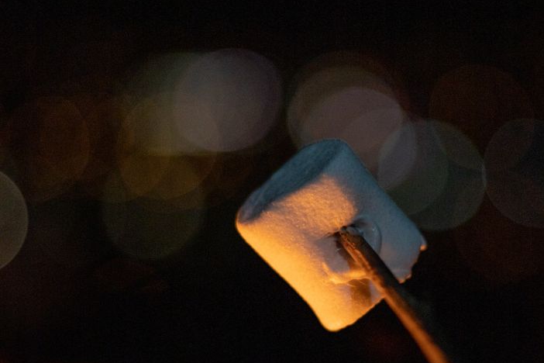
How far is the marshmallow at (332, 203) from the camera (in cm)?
31.2
